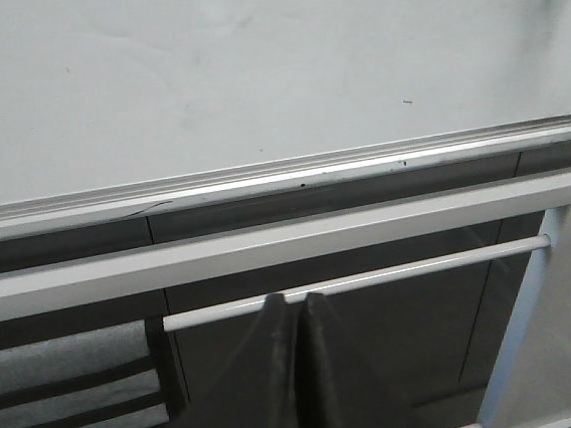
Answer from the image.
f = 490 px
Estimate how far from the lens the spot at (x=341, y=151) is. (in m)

Somewhere near 0.281 metres.

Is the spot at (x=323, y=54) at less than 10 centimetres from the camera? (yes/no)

No.

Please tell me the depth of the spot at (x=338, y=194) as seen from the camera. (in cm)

The camera is 30.5 centimetres from the spot at (x=338, y=194).

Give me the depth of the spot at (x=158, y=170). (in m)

Estimated at 0.260 metres.

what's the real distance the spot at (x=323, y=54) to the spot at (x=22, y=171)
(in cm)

approx 15.6 centimetres

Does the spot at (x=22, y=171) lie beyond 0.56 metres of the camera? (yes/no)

No.

